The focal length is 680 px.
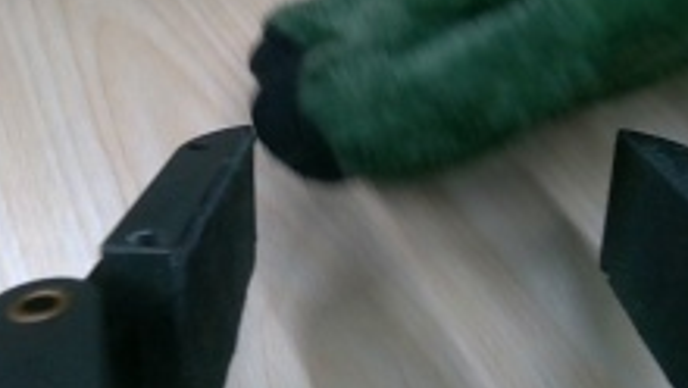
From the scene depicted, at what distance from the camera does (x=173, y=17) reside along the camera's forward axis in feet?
0.508

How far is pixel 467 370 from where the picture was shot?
0.112m

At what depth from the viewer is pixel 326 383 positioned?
0.115m

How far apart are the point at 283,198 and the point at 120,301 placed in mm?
64

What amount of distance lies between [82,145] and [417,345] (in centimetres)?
8.2

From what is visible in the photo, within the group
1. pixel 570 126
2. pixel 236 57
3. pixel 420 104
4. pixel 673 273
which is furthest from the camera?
pixel 236 57

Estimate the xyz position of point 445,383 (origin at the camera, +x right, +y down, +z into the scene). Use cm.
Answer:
(1.6, 3.0, 11.2)

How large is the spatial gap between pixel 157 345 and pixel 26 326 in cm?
1.2

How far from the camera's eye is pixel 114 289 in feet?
0.222

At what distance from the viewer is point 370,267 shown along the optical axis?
12.2cm

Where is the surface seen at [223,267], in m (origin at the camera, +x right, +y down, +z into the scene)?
(-0.014, 0.008, 0.080)

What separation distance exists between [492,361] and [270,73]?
6.2 cm

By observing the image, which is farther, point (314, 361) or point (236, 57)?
point (236, 57)

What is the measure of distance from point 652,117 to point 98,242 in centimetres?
10.7

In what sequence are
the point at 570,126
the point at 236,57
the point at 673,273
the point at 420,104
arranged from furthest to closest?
the point at 236,57 → the point at 570,126 → the point at 420,104 → the point at 673,273

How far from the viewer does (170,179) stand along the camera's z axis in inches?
3.21

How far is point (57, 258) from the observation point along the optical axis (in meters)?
0.134

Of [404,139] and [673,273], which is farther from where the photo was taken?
[404,139]

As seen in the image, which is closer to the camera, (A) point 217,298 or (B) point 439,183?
(A) point 217,298

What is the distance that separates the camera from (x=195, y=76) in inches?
5.77

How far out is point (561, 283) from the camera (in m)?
0.114

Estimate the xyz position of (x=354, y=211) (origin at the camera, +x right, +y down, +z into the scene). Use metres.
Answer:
(0.002, 0.003, 0.127)

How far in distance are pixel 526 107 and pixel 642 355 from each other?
0.043 m
